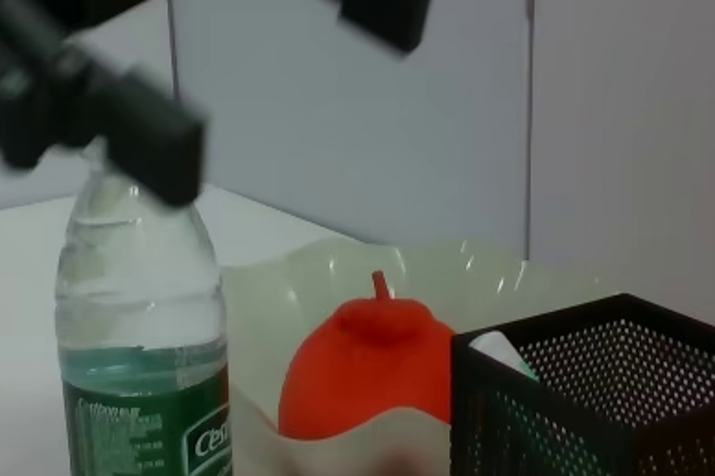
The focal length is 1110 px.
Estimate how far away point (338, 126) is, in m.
0.782
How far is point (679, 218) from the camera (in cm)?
54.5
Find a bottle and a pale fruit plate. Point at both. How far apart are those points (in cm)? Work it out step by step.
Bottle: pixel (139, 299), depth ≈ 37.1 cm
Pale fruit plate: pixel (389, 460), depth ≈ 41.2 cm
Difference in the image plane ≈ 10.9 cm
Depth difference = 41.2 − 37.1 = 4.1 cm
Total distance = √(difference in the image plane² + depth difference²) = √(10.9² + 4.1²) = 11.6 cm
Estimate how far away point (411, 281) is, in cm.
58.7
